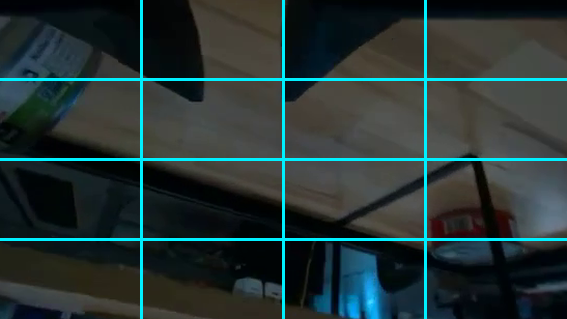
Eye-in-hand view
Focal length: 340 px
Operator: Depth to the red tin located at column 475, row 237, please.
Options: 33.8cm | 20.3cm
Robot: 33.8cm
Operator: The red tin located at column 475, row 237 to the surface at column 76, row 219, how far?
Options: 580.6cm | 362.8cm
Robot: 362.8cm
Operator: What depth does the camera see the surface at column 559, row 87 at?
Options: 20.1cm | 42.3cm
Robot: 20.1cm
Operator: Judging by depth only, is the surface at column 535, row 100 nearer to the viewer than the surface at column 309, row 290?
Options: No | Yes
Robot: Yes
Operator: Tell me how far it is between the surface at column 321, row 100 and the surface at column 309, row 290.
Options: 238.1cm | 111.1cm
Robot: 238.1cm
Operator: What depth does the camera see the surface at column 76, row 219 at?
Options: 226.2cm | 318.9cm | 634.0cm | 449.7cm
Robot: 318.9cm
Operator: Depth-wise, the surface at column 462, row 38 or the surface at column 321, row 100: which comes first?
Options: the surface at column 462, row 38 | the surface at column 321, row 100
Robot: the surface at column 462, row 38
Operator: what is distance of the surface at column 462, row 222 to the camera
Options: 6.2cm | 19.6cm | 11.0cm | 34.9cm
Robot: 34.9cm
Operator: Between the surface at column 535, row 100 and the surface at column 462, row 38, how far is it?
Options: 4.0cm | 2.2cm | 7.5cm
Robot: 7.5cm
